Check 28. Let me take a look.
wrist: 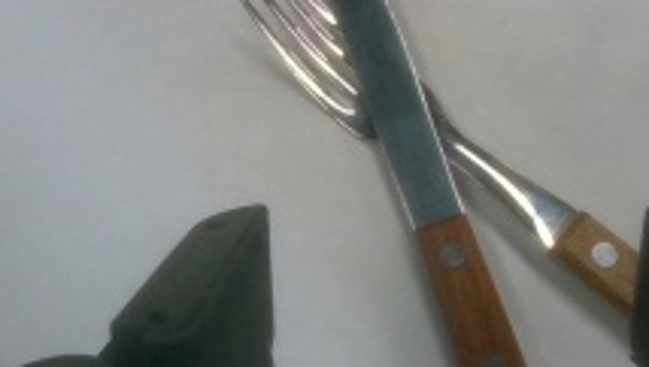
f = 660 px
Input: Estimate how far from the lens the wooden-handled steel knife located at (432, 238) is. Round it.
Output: Close to 15 centimetres.
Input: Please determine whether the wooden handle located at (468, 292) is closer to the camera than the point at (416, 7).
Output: yes
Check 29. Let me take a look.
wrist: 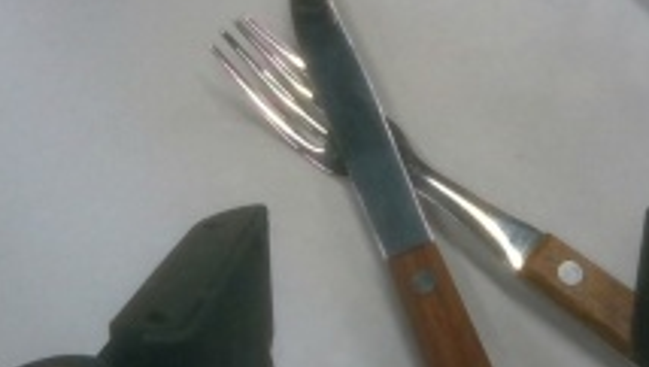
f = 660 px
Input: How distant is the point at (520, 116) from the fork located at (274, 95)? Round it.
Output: 7 centimetres
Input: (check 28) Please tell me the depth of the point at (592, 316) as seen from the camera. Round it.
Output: Roughly 15 centimetres from the viewpoint.
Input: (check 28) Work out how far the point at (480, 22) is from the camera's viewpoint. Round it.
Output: Estimated at 19 centimetres.
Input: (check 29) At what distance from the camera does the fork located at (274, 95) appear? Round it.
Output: Depth: 20 centimetres.
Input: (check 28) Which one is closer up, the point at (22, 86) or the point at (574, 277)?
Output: That would be the point at (574, 277).
